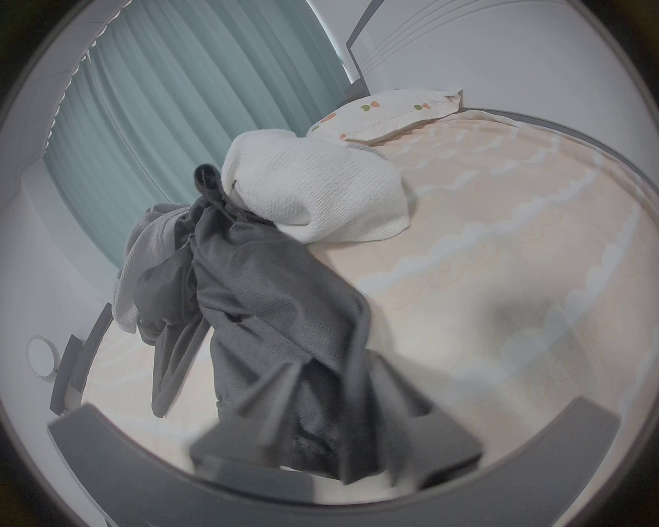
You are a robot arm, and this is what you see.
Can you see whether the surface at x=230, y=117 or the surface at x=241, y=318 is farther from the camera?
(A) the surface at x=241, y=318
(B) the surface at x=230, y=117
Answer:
B
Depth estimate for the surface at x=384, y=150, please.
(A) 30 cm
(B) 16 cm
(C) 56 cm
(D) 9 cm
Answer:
A
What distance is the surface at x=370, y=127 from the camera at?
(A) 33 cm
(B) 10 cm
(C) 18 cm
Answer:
A
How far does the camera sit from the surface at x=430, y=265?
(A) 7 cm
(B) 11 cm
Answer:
B
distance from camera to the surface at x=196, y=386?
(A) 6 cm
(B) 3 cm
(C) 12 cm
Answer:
C
